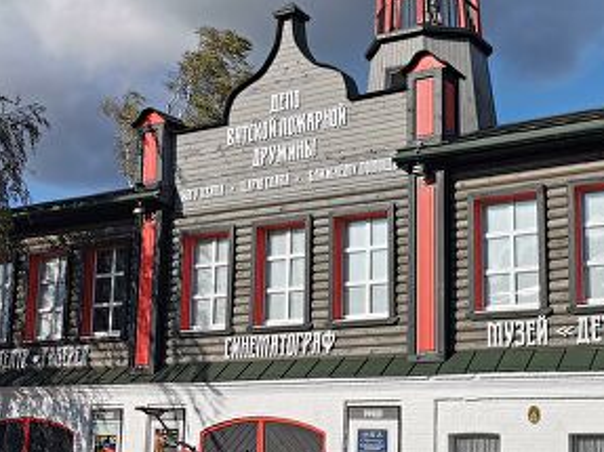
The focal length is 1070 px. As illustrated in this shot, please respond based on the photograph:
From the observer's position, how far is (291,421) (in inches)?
732

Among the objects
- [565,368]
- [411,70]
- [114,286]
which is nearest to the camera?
[565,368]

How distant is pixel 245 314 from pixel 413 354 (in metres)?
3.91

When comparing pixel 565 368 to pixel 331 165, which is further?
pixel 331 165

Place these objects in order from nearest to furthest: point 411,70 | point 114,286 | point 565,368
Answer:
point 565,368, point 411,70, point 114,286

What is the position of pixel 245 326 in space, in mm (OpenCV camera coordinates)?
(-1039, 1867, 20082)

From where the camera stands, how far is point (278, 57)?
20959 mm

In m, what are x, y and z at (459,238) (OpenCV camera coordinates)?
(2.64, 0.21, 17.76)

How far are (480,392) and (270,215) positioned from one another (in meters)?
5.70

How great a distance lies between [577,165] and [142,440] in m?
9.63

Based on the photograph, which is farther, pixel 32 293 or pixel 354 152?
pixel 32 293

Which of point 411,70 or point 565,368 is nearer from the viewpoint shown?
point 565,368

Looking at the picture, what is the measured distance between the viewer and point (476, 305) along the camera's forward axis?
17284 millimetres

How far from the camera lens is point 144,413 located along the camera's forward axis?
67.3 feet

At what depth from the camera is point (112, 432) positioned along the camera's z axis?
21.0 metres

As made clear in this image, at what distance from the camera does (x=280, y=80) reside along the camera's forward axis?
20787 millimetres

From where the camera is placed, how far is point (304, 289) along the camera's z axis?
63.8ft

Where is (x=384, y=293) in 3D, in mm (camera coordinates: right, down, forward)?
(1433, 1172, 18637)

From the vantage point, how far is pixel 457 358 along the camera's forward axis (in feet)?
56.1

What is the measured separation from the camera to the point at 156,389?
2048 cm

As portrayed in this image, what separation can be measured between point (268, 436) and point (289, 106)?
6152 millimetres

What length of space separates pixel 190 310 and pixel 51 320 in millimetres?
3880

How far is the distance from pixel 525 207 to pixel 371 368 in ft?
12.1
